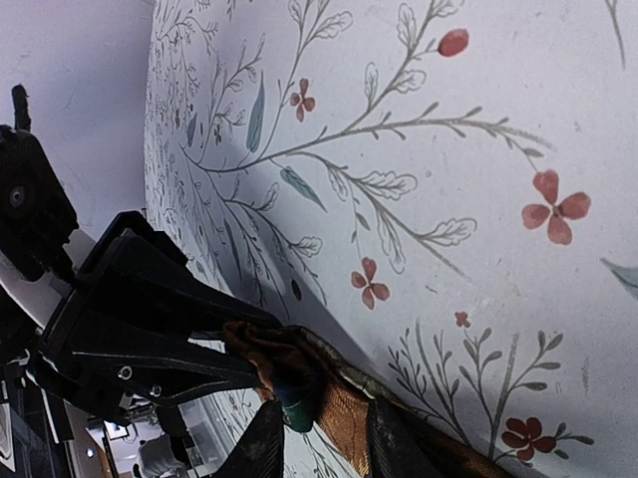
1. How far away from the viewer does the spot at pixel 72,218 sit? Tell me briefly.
The spot at pixel 72,218 sits about 10.6 cm away.
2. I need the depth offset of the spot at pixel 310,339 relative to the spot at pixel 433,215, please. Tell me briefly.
Just about 4.7 cm.
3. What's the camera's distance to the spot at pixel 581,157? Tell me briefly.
About 4.4 cm from the camera.
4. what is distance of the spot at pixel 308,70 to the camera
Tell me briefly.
10.1 cm or so.
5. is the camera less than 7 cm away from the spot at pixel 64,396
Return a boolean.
false
